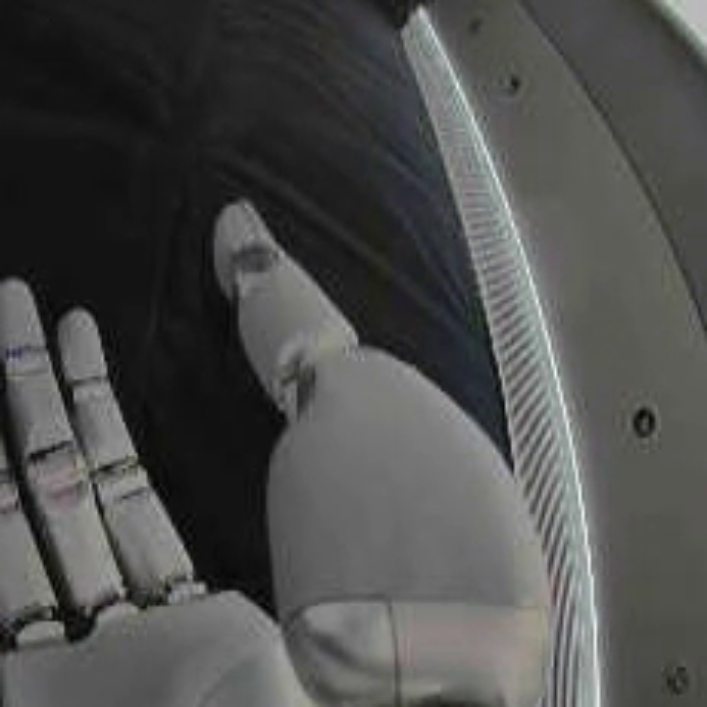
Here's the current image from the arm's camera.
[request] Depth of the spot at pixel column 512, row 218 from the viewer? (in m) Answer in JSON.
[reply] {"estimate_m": 1.9}
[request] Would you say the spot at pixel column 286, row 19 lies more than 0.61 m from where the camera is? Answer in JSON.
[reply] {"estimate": true}
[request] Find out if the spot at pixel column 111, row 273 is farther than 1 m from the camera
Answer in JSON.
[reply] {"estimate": false}
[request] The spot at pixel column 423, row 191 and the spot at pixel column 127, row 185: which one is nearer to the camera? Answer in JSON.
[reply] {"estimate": "spot at pixel column 127, row 185"}
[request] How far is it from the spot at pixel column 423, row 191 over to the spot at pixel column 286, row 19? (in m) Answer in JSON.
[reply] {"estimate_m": 0.8}
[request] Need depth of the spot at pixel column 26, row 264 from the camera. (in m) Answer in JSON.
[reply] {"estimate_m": 0.5}
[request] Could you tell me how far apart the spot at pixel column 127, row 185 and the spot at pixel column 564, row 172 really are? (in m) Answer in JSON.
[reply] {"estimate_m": 1.8}
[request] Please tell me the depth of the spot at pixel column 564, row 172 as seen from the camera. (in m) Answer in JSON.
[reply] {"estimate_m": 1.7}
